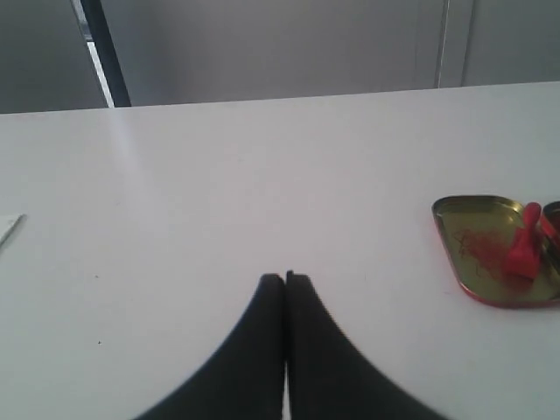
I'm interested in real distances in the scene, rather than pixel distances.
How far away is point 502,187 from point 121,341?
0.390m

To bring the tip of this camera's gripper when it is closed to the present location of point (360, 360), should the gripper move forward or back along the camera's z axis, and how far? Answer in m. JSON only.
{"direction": "back", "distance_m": 0.043}

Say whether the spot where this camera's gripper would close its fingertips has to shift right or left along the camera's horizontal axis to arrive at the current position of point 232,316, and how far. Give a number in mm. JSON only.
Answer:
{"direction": "left", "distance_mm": 38}

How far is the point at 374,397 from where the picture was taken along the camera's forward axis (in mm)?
64

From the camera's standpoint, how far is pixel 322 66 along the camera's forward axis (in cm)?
94.2

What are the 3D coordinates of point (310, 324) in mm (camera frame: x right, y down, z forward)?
(6, 27, 88)

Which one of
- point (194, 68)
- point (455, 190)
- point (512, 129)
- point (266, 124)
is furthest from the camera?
point (194, 68)

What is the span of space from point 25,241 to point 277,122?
0.374m

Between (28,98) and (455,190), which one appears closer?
(455,190)

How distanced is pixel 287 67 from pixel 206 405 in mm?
936

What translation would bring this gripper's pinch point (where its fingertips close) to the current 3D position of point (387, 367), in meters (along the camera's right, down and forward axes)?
(0.070, 0.086, 0.167)

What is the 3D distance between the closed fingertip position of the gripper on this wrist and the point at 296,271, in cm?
25.5

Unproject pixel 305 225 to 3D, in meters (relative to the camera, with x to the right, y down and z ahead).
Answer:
(0.027, 0.034, 0.425)

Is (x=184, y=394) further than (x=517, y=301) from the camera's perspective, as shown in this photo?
No

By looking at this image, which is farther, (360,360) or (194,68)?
(194,68)

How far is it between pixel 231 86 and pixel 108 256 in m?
0.645

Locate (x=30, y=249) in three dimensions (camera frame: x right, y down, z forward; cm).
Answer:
(-24.4, 5.8, 42.6)

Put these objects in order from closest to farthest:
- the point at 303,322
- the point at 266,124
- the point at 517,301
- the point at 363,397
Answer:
the point at 363,397, the point at 303,322, the point at 517,301, the point at 266,124

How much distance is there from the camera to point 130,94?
99.5 cm

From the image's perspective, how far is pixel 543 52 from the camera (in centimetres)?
90.5

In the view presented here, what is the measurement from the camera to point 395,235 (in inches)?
15.79

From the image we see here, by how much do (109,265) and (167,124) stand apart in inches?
13.43

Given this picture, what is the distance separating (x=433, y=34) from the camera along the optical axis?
0.900 m

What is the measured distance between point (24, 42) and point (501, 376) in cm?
100.9

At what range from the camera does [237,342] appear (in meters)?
0.082

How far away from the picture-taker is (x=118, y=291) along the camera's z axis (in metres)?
0.368

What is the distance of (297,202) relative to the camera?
0.461 metres
